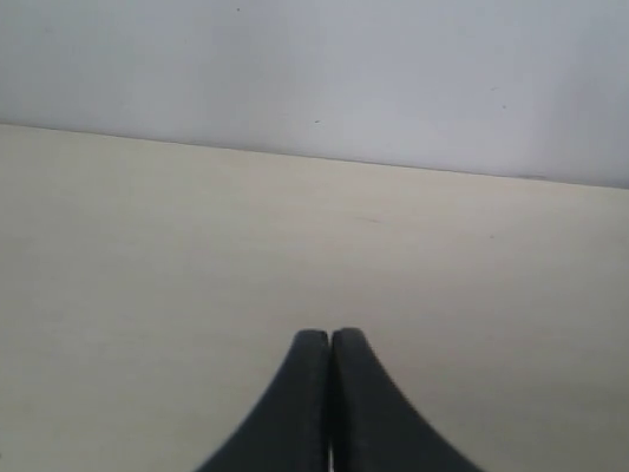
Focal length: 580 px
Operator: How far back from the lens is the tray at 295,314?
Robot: I can't spot any tray.
Operator: Estimate how far from the lens the spot at pixel 254,155 is.
Robot: 65.9 centimeters from the camera.
Operator: closest to cam between the spot at pixel 188,355 and the table at 302,246?
Robot: The spot at pixel 188,355 is the nearer one.
